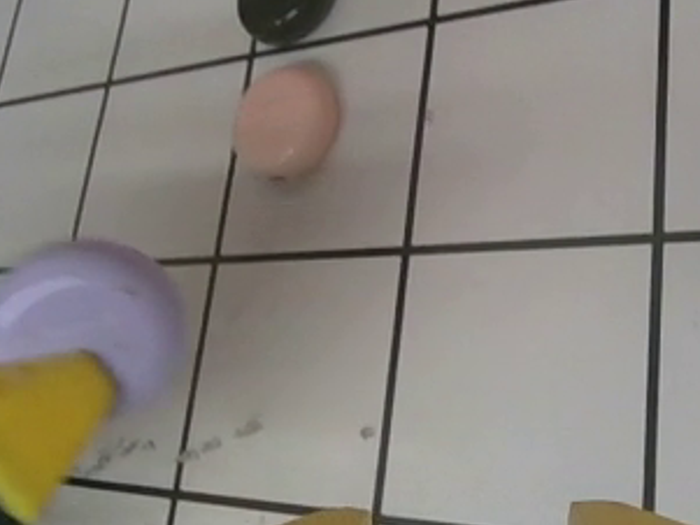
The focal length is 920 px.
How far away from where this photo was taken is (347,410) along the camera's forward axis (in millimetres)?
354

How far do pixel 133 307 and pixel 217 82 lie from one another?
0.765 ft

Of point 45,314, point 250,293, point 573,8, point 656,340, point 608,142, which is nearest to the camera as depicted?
point 45,314

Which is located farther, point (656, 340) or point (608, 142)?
point (608, 142)

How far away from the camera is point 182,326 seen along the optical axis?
0.242m

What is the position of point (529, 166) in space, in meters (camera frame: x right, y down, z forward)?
(0.066, -0.036, 0.335)

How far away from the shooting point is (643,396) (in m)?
0.289

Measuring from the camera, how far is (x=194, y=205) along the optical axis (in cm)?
43.4

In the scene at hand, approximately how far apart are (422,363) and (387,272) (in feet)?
0.133

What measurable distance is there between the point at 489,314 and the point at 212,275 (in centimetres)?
14.0

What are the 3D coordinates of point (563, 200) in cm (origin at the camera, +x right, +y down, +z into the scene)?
(7.7, -2.2, 32.2)

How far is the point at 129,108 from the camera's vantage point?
1.577ft

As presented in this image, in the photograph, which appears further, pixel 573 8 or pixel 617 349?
pixel 573 8

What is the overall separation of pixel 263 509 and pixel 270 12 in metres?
0.213

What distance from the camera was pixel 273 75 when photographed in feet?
1.313

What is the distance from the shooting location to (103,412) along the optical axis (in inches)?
9.30

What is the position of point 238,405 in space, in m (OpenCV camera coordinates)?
(-0.045, 0.058, 0.386)

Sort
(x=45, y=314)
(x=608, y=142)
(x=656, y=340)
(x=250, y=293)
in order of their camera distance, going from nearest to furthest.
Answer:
(x=45, y=314) → (x=656, y=340) → (x=608, y=142) → (x=250, y=293)

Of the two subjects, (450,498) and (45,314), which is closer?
(45,314)

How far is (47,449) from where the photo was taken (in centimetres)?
22.8

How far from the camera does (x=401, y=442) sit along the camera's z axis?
336 millimetres

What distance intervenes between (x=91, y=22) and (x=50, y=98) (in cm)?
4.9

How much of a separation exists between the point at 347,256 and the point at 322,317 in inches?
1.03
